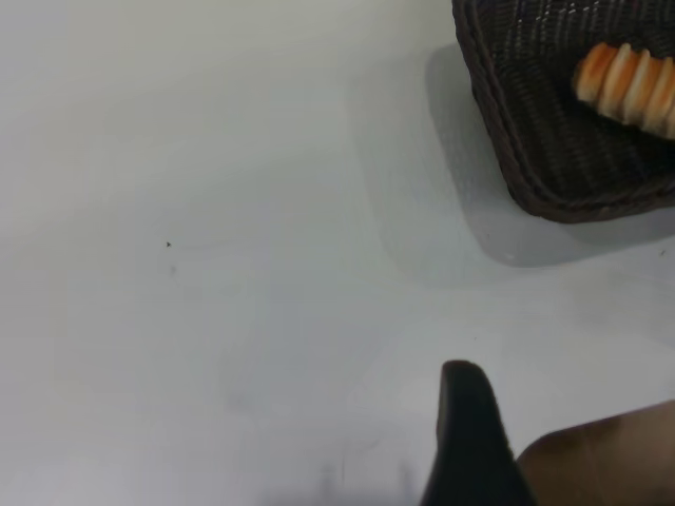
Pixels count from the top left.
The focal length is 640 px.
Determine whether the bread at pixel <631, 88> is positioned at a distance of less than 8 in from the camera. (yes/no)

no

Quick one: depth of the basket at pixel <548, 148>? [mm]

around 504 mm

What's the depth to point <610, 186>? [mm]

around 494 mm

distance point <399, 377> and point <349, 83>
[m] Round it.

around 0.25 m

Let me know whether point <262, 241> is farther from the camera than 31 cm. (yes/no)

yes

